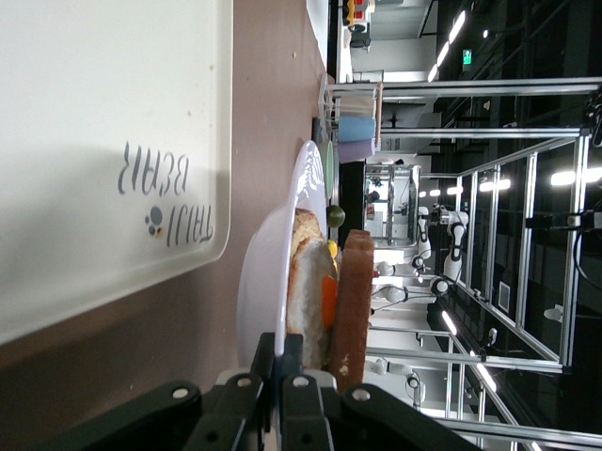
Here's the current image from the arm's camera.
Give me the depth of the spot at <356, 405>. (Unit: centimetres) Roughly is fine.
11 cm

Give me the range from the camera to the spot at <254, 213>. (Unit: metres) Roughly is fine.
0.46 m

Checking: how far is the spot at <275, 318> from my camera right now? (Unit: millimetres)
157 mm

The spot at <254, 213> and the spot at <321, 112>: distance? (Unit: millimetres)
645 mm

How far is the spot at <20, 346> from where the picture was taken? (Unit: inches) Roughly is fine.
6 in

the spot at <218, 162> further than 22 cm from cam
yes

